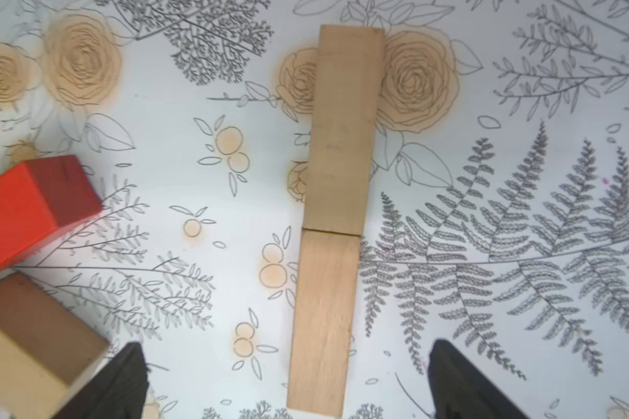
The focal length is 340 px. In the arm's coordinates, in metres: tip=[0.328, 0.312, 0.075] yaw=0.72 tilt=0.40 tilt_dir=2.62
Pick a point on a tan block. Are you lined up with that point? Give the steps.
Tan block: pixel (330, 252)
Going straight down, the gripper lands at: (300, 285)
Offset right in the image ≈ 0.013 m
Offset up in the image ≈ 0.013 m
Image right, in the arm's axes = (cos(yaw), sin(yaw)) = (cos(0.72), sin(0.72)) = (0.752, 0.659)
Image up, in the arm's axes = (-sin(yaw), cos(yaw)) = (-0.659, 0.752)
Move = offset right × image right + offset up × image up = 0.013 × (0.752, 0.659) + 0.013 × (-0.659, 0.752) = (0.001, 0.018) m
Target = tip + move = (0.328, 0.312) + (0.001, 0.018) = (0.329, 0.330) m
Length of the move = √(0.001² + 0.018²) = 0.018 m
Lined up (within 0.02 m)? 0.018 < 0.02, so yes
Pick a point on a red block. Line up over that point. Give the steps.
Red block: pixel (41, 197)
Going straight down, the gripper lands at: (300, 285)
Offset right in the image ≈ -0.101 m
Offset up in the image ≈ 0.034 m
Image right, in the arm's axes = (cos(yaw), sin(yaw)) = (cos(0.72), sin(0.72)) = (0.752, 0.659)
Image up, in the arm's axes = (-sin(yaw), cos(yaw)) = (-0.659, 0.752)
Move = offset right × image right + offset up × image up = -0.101 × (0.752, 0.659) + 0.034 × (-0.659, 0.752) = (-0.098, -0.041) m
Target = tip + move = (0.328, 0.312) + (-0.098, -0.041) = (0.230, 0.271) m
Length of the move = √((-0.098)² + (-0.041)²) = 0.106 m
Lined up already (within 0.02 m)? 0.106 ≥ 0.02, so no
